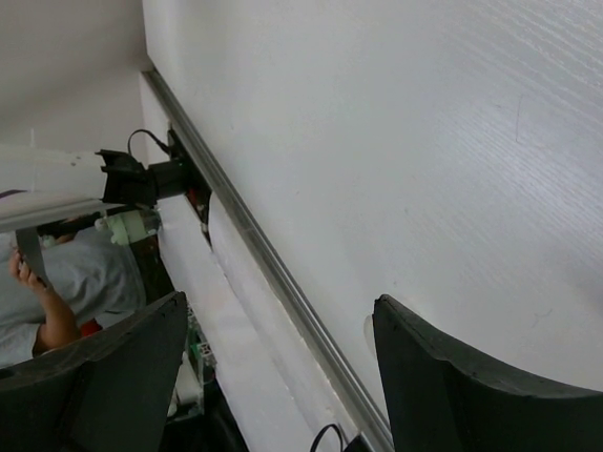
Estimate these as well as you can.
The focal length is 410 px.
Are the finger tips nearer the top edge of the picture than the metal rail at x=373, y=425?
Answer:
yes
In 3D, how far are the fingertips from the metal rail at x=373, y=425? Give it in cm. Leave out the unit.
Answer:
31.8
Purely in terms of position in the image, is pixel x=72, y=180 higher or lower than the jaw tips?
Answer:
higher
